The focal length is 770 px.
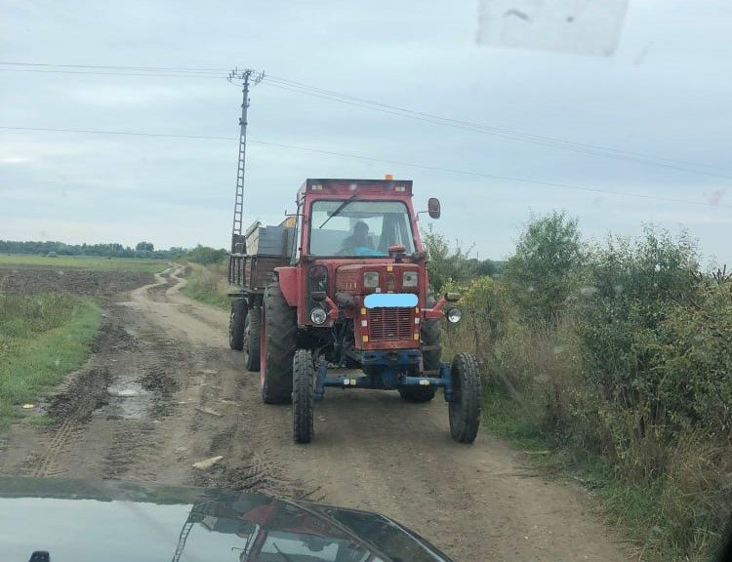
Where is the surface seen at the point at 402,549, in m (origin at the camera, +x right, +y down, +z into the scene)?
(0.14, 1.03, 2.92)

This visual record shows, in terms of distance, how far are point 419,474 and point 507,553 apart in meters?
1.73

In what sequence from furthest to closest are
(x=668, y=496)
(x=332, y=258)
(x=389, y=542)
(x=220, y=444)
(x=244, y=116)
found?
(x=244, y=116) > (x=332, y=258) > (x=220, y=444) > (x=668, y=496) > (x=389, y=542)

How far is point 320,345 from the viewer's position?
30.2ft

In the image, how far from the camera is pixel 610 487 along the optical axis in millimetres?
6168

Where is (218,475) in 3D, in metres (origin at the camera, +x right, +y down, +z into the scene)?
(-1.26, 1.66, 6.54)

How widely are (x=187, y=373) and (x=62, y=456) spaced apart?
4983 mm

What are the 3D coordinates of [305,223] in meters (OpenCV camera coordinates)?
(-0.73, -0.68, 9.12)

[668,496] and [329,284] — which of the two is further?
[329,284]

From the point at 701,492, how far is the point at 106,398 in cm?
714

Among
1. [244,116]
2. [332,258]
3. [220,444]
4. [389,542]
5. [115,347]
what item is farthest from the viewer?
[244,116]

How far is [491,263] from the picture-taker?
59.6ft

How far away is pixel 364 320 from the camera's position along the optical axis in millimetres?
7863

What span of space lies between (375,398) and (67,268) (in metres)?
54.8

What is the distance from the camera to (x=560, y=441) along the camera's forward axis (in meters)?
7.48

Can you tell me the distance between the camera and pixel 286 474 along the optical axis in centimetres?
661

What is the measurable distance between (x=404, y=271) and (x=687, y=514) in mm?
3746

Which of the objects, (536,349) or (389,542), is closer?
(389,542)

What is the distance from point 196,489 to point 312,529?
0.75 m

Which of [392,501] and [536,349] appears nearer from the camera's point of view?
[392,501]

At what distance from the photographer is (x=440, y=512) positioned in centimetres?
580

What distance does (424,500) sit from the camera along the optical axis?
6.07 meters

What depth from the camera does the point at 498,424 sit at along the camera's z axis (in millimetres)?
8625
